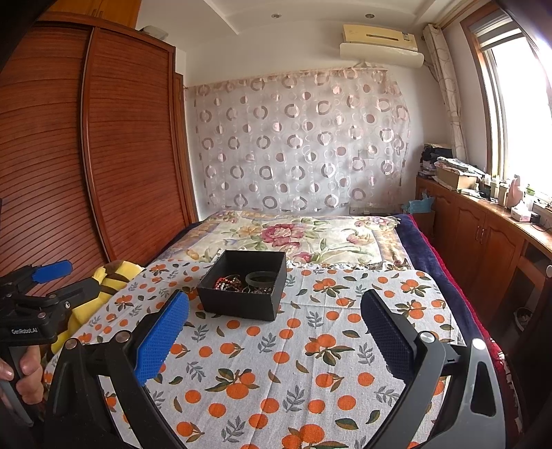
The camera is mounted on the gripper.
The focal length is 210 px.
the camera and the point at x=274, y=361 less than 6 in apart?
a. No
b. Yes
a
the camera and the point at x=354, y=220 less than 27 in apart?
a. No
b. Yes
a
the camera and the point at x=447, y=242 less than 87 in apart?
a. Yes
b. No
a
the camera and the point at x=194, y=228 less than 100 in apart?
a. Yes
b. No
a
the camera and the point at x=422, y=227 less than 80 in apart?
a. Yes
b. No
a
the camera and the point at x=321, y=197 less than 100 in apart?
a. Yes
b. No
a
